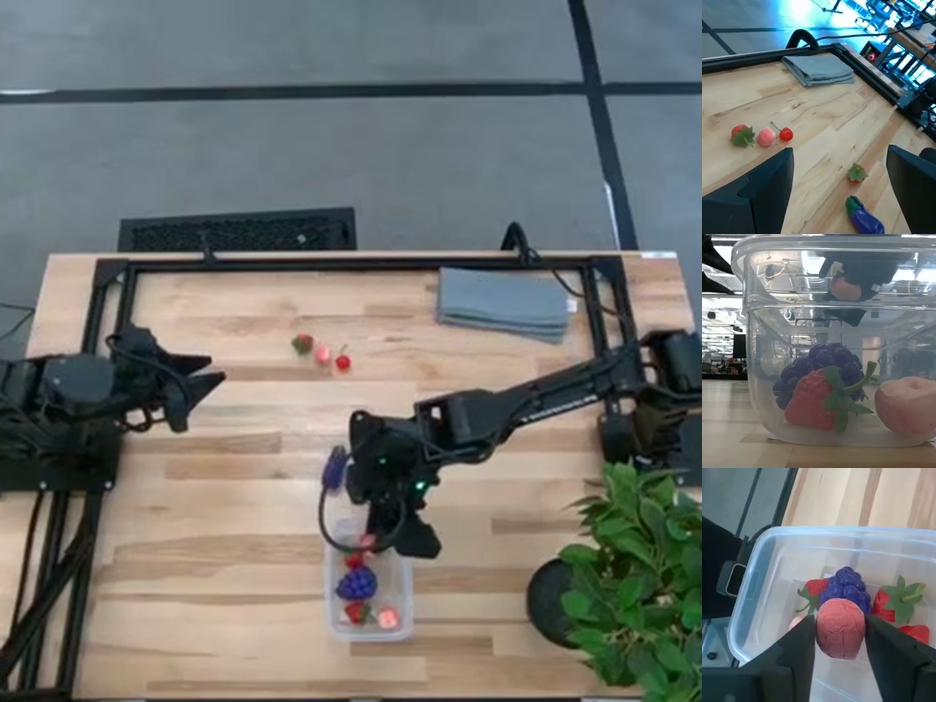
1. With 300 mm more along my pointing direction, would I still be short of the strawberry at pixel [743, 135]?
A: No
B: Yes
A
